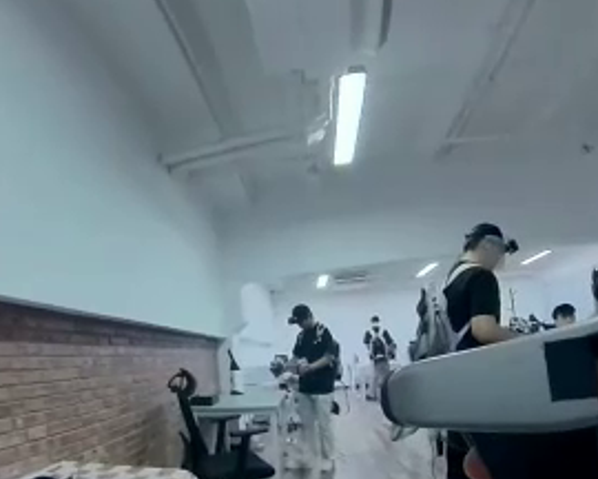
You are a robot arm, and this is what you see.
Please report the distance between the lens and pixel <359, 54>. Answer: about 206.2 centimetres
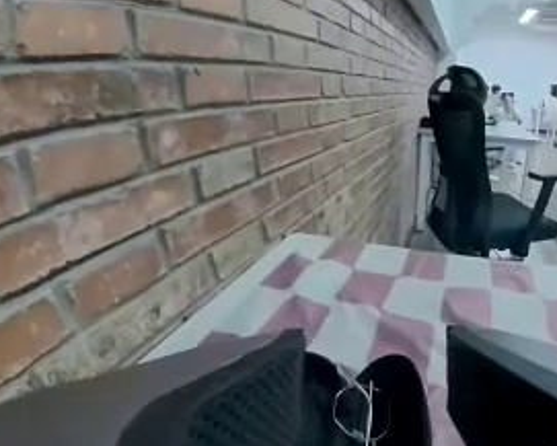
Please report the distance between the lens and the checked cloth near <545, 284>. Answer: about 32.9 centimetres
